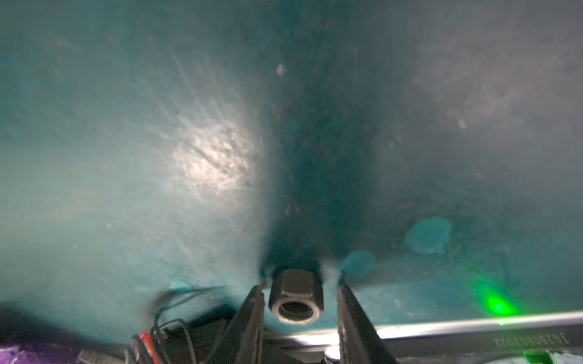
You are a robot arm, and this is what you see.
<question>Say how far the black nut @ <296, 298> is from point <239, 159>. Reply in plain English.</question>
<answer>The black nut @ <296, 298> and point <239, 159> sit about 5.4 cm from each other.</answer>
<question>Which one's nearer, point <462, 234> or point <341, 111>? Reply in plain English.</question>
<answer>Point <462, 234> and point <341, 111> differ in depth, and the closer of them is point <341, 111>.</answer>
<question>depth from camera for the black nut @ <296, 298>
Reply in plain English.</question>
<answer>Seen from the camera, the black nut @ <296, 298> lies at a depth of 8.3 cm.</answer>
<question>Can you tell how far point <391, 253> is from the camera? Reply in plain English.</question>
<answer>The camera's distance to point <391, 253> comes out to 8.5 cm.</answer>
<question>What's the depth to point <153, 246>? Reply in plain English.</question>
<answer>From the look of it, point <153, 246> is 9.2 cm from the camera.</answer>
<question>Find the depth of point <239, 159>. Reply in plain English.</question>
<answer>Along the camera's viewing axis, point <239, 159> is 6.6 cm out.</answer>
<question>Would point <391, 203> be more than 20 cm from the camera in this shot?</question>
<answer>no</answer>
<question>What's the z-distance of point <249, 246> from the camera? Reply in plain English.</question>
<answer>The scene depth at point <249, 246> is 8.8 cm.</answer>
